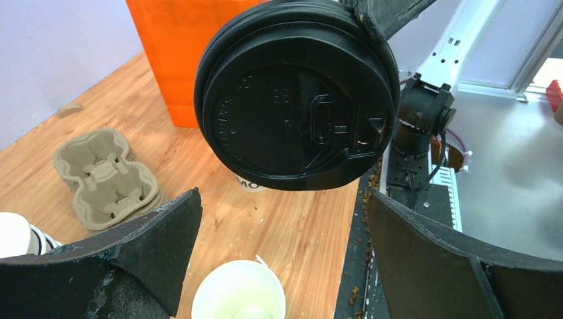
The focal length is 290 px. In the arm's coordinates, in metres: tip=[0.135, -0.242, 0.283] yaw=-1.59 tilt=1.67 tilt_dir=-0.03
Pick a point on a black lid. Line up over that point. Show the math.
Black lid: pixel (298, 79)
Where the gripper would land: (283, 195)
Error right in the image ~ 0.008 m
Error up in the image ~ 0.002 m
Image right, in the arm's axes = (cos(yaw), sin(yaw)) = (cos(-1.59), sin(-1.59)) = (-0.019, -1.000)
Image up, in the arm's axes = (-sin(yaw), cos(yaw)) = (1.000, -0.019)
Move = error right * image right + error up * image up = 0.008 * (-0.019, -1.000) + 0.002 * (1.000, -0.019) = (0.002, -0.008) m
New position = tip + move = (0.135, -0.242) + (0.002, -0.008) = (0.137, -0.250) m
Distance to move = sqrt(0.002**2 + (-0.008)**2) = 0.008 m
Lined up already (within 0.02 m)? 0.008 < 0.02, so yes
